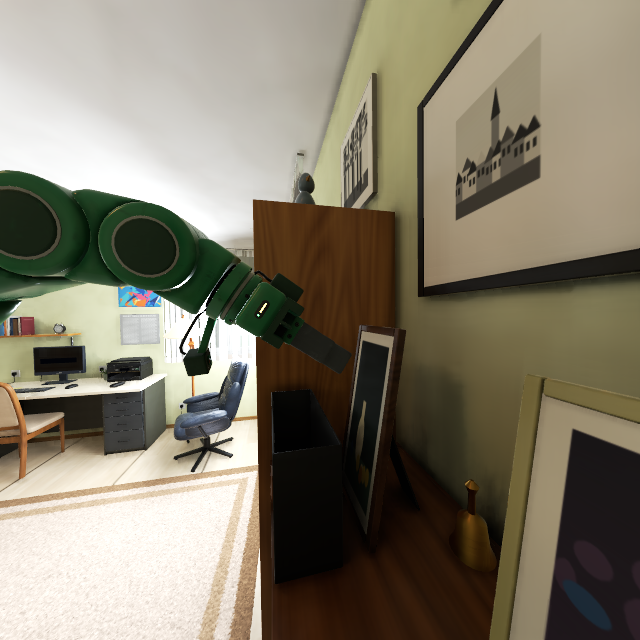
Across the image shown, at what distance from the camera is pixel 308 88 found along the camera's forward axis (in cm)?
94.7

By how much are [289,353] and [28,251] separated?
38.0cm

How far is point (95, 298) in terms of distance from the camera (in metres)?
2.97

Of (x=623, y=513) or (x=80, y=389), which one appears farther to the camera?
(x=80, y=389)

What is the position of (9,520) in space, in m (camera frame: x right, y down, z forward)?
(-2.393, 1.545, 1.759)

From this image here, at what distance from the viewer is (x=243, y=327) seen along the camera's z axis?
213mm

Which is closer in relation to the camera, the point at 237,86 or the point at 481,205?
the point at 481,205

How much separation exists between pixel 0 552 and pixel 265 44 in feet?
10.66

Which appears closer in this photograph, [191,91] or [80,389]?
[191,91]

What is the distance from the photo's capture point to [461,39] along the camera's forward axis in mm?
352

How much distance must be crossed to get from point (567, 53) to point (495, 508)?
20.48 inches

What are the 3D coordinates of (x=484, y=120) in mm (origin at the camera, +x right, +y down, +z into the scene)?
(218, -264, 302)

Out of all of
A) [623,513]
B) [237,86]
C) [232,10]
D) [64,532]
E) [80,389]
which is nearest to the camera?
[623,513]

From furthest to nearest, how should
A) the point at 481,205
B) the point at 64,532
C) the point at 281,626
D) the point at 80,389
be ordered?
the point at 80,389 > the point at 64,532 > the point at 481,205 > the point at 281,626

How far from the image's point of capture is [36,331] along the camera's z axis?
284.5 cm

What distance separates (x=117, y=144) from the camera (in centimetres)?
124.1

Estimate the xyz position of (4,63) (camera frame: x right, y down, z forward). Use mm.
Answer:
(-1160, -943, 839)

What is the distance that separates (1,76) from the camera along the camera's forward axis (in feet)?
2.90

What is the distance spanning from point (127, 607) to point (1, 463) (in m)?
2.69

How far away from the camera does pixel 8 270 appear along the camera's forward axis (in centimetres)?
17.5

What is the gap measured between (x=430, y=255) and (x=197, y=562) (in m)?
2.18

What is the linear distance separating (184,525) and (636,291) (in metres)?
2.51

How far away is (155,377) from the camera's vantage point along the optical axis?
2.96 m
